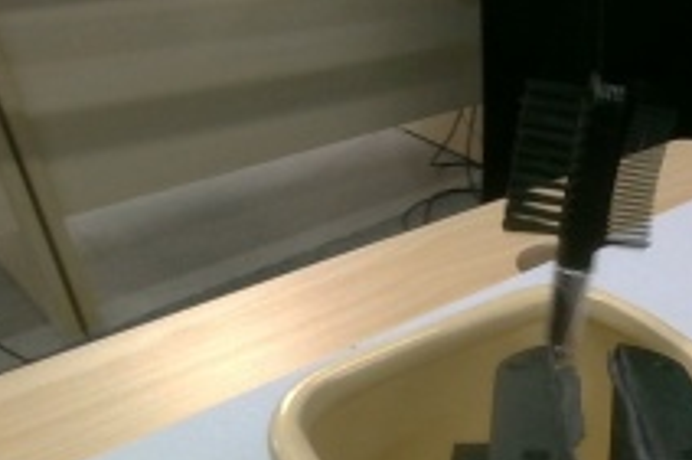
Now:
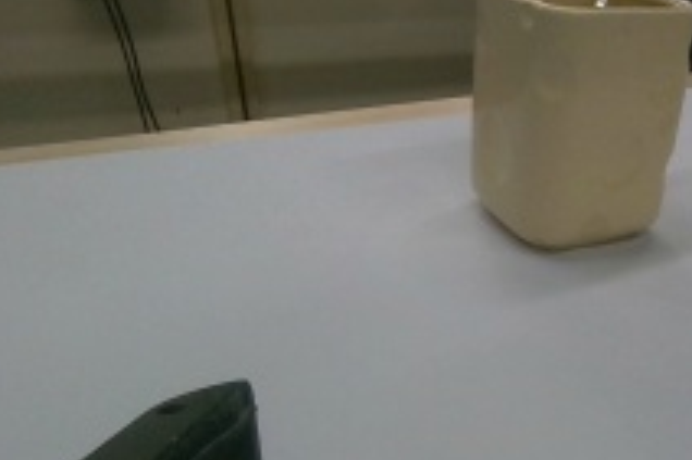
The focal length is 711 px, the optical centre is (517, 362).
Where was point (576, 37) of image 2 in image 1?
out of view
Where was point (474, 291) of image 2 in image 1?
out of view
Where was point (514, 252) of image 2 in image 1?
out of view
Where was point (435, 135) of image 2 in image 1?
[254, 447]
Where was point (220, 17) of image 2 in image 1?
out of view
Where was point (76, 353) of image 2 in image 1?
out of view
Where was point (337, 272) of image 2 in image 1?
out of view
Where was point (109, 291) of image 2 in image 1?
out of view
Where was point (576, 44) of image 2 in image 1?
out of view
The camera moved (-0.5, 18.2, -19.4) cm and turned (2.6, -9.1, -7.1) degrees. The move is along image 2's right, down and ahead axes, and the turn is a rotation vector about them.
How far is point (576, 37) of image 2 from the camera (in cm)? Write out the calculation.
Match in image 1: out of view, so can't triangulate
Estimated depth ≈ 27.9 cm
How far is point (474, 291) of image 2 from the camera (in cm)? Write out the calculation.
Match in image 1: out of view, so can't triangulate
Estimated depth ≈ 30.9 cm
